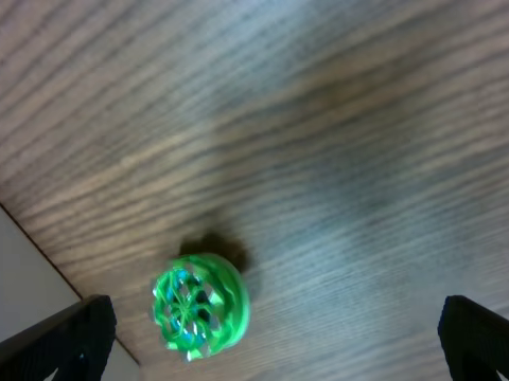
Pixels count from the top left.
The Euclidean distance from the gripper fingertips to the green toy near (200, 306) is 85 millimeters.
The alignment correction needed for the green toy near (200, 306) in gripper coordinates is 35 millimeters left and 52 millimeters down.
